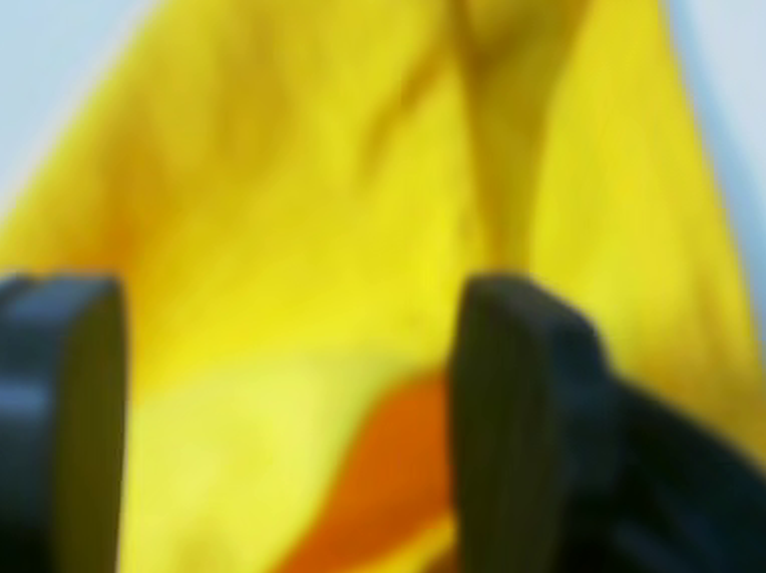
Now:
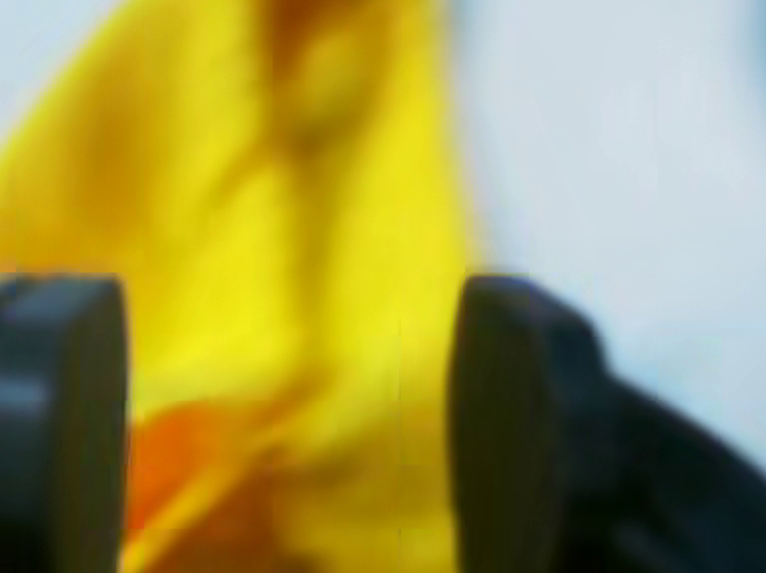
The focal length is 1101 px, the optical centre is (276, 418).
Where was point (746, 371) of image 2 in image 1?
out of view
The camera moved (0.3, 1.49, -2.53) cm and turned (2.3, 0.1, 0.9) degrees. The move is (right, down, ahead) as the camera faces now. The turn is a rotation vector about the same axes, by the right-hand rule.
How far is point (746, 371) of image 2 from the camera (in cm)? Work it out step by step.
In image 1: out of view, so can't triangulate
Estimated depth ≈ 20.9 cm
